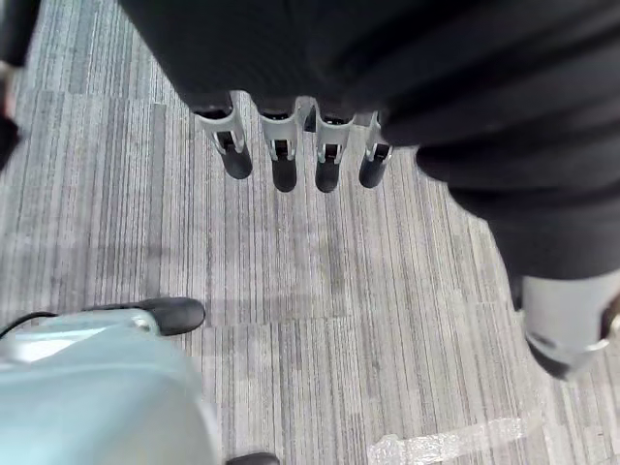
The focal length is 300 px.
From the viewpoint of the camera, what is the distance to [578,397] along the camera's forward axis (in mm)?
785

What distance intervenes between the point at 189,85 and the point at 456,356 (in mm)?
747

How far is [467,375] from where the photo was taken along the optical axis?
0.68 m

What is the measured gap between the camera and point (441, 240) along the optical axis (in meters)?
0.74

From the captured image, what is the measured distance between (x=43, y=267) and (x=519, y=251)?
2.090ft

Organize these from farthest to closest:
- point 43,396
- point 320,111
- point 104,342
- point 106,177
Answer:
point 106,177, point 104,342, point 43,396, point 320,111

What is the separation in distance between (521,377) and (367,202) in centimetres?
56.0

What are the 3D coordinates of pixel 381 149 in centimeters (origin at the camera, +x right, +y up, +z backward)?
(3.3, 5.1, -15.5)

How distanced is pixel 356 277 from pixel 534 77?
608 millimetres

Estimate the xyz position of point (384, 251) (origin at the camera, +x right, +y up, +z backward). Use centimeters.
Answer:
(15.1, -0.3, -68.1)

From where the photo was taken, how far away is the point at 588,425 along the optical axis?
0.77 metres

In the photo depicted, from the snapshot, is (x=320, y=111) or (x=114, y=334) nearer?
(x=320, y=111)

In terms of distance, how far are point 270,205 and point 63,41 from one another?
491mm

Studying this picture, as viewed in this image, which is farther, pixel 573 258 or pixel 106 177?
pixel 106 177

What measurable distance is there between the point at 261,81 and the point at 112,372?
240mm

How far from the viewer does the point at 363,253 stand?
66.4 centimetres

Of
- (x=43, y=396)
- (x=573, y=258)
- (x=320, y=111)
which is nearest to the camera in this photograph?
(x=573, y=258)

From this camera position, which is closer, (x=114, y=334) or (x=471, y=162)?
(x=471, y=162)

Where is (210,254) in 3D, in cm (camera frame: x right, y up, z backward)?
(-19.7, -0.8, -56.4)

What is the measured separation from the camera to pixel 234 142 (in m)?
0.14

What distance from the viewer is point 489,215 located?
70 millimetres

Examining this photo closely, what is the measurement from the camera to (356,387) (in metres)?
0.59

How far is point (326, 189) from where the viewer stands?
19.2 cm
